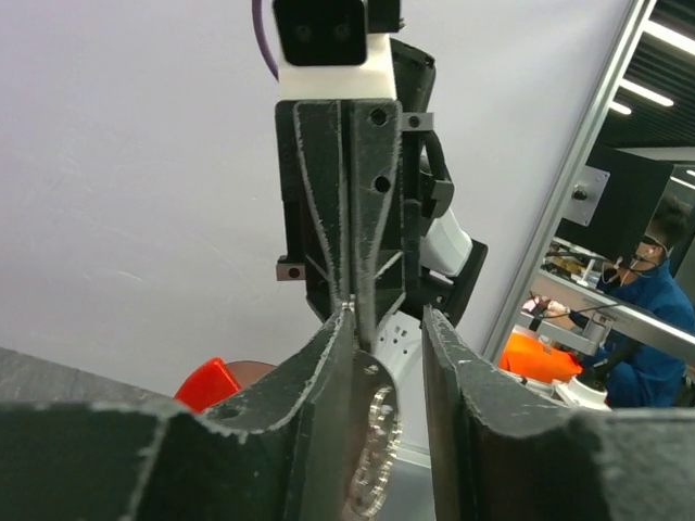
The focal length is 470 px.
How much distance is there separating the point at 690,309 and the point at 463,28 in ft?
3.824

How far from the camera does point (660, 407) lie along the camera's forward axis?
1352mm

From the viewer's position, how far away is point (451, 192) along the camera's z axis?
1.218 feet

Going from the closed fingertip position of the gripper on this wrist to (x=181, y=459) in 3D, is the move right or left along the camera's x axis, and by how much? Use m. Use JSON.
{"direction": "left", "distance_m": 0.025}

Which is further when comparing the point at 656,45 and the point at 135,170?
the point at 656,45

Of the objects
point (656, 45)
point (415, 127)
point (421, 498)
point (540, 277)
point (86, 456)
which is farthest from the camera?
point (656, 45)

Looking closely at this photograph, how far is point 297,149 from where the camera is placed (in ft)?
0.754

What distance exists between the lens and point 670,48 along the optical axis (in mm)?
3037

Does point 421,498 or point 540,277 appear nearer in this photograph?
point 421,498

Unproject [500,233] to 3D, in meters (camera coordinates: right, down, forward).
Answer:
(0.273, -0.047, 0.814)

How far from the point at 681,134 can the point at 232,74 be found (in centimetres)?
486.0

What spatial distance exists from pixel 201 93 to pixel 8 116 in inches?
12.16

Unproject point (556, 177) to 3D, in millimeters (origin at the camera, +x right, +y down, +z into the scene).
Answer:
(368, -146, 792)

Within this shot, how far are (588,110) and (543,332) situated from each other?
0.437m

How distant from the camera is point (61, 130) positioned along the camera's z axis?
80.3 centimetres

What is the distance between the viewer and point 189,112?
790 millimetres

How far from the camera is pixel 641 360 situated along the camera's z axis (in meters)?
1.350

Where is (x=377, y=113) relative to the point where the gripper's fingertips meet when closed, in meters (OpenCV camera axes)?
(0.001, -0.088, 0.072)

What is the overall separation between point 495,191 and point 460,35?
264mm

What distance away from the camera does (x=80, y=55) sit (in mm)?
778

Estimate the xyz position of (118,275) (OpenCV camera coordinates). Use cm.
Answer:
(-39.2, 2.5, 84.9)

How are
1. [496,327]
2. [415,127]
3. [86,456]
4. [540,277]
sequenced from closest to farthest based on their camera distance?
[86,456]
[415,127]
[496,327]
[540,277]

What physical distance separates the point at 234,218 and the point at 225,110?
178mm

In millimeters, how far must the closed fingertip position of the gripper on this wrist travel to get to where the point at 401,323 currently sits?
441

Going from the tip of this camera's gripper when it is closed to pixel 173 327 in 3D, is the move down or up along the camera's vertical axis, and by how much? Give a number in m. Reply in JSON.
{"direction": "down", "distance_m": 0.100}

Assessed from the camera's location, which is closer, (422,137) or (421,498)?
(422,137)

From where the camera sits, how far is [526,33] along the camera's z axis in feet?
2.449
